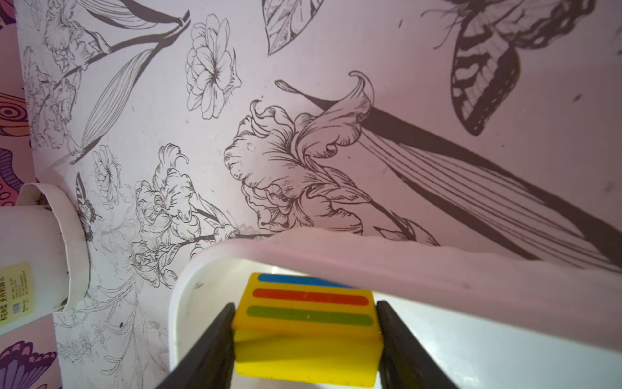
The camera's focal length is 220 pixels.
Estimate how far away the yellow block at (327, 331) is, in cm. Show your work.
Actual size ~ 5.4 cm
Opposite edges: (233, 322), (382, 337)
Size in pixels = sqrt((382 - 233)**2 + (337 - 322)**2) = 150 px
Depth = focal length * actual size / size in pixels = 220 * 5.4 / 150 = 7.9 cm
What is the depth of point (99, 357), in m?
0.296
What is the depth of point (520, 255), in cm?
9.5
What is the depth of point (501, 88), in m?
0.092
